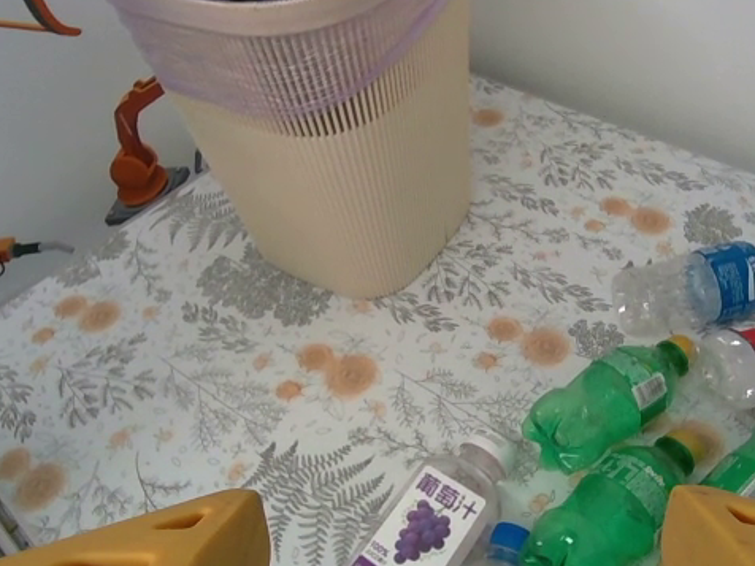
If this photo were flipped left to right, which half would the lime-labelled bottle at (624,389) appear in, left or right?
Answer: Left
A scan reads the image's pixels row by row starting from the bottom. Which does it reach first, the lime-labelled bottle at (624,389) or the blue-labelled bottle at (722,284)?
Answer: The lime-labelled bottle
